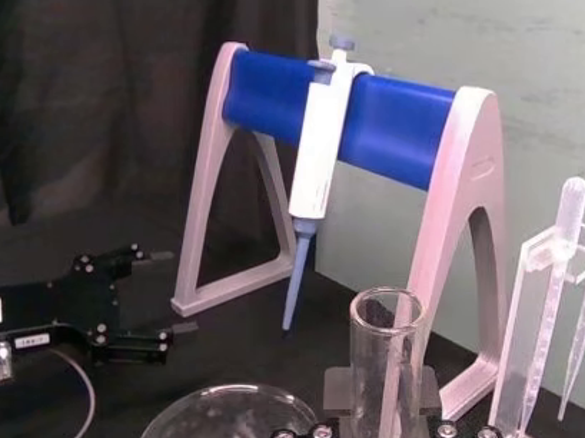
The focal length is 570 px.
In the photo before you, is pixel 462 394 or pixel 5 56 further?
pixel 5 56

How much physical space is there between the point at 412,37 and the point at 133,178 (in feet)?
1.589

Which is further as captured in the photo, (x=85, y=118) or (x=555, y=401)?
(x=85, y=118)

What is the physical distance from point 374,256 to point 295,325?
0.460m

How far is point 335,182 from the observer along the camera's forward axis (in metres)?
1.040

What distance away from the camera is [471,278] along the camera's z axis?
882mm

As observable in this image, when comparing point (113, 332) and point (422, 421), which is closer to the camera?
point (422, 421)

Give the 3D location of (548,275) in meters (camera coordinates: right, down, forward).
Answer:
(0.161, 0.036, 0.342)

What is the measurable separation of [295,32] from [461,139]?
2.002ft

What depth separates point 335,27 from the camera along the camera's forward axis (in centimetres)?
93.4

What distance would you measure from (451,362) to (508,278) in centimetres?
34.8

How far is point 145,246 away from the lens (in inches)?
29.55

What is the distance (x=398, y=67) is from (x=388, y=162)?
51.6cm

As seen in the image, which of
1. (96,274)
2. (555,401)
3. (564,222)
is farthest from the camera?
(555,401)

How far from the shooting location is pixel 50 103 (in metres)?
0.786

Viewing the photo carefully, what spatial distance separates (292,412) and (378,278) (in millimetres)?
737

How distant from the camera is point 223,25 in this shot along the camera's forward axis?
2.835 ft

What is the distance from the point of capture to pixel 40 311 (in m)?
0.408

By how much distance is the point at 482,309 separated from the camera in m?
0.466

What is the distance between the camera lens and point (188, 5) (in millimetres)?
831

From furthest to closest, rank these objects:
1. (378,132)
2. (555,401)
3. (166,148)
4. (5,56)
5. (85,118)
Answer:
1. (166,148)
2. (85,118)
3. (5,56)
4. (555,401)
5. (378,132)

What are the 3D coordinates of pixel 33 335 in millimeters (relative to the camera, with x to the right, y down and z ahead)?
(-176, 79, 399)

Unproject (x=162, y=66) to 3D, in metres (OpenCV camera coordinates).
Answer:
(-0.193, -0.228, 0.850)
